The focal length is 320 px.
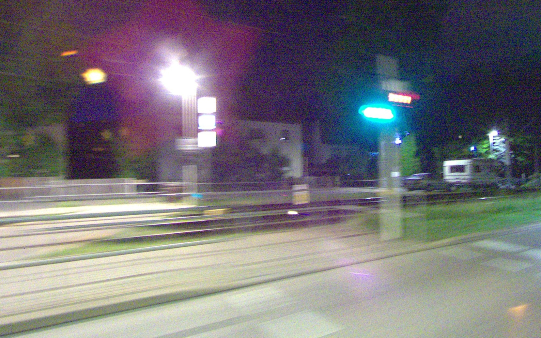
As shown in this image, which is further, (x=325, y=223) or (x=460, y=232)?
(x=325, y=223)

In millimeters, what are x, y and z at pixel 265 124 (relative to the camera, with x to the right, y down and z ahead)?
(-589, -4428, 33207)

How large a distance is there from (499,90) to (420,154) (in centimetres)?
1196

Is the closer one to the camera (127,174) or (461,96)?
(127,174)

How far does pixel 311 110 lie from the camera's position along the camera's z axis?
217 feet

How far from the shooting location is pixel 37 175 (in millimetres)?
16757

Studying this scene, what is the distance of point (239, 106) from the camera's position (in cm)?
3322

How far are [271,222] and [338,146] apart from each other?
3670cm

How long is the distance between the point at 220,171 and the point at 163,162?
5008mm

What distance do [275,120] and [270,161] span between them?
11.1 metres

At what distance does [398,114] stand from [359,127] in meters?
16.0

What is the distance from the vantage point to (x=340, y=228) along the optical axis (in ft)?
24.4

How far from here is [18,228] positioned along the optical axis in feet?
24.3

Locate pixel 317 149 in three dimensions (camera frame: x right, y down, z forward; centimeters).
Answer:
(620, -250, 4266)

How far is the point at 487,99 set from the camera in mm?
41700

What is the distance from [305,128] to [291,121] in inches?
389

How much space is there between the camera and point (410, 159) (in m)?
33.6

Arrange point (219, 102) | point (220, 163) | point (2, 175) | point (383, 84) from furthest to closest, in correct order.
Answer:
1. point (219, 102)
2. point (220, 163)
3. point (2, 175)
4. point (383, 84)

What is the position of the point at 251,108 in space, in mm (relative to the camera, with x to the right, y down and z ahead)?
(-2004, -6096, 33703)

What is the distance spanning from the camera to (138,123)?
20.9 metres

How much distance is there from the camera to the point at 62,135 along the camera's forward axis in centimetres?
2344

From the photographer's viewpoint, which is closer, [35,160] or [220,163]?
[35,160]

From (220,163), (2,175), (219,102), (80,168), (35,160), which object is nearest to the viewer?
(2,175)
